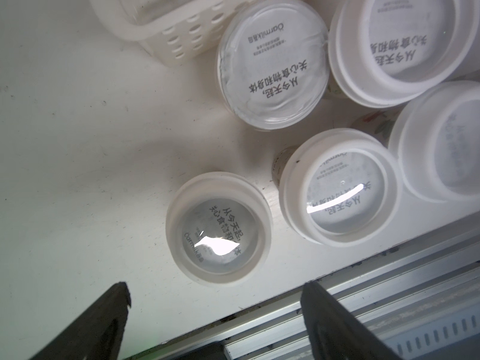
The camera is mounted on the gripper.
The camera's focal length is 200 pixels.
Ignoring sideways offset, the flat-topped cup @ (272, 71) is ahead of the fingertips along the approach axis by 8.2 centimetres.
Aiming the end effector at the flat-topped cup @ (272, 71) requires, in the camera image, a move up.
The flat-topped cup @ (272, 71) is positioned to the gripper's right.
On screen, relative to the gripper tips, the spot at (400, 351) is lower.
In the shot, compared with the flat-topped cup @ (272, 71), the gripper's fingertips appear lower.
